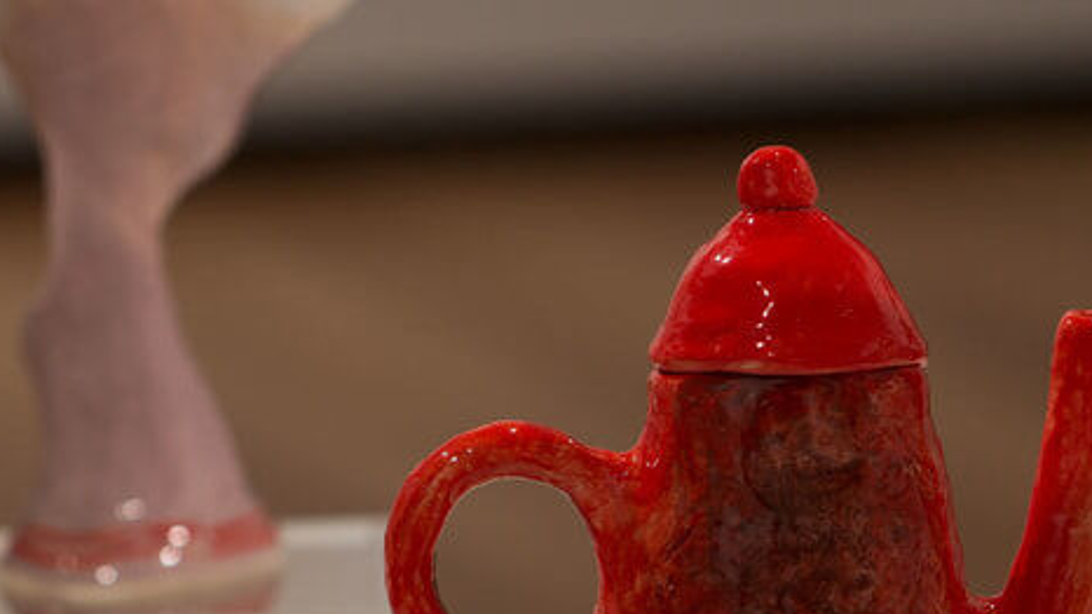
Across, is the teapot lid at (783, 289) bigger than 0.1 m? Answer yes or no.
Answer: No
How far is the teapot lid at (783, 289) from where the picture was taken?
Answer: 1.23 m
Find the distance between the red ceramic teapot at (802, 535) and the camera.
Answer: 1.25 m
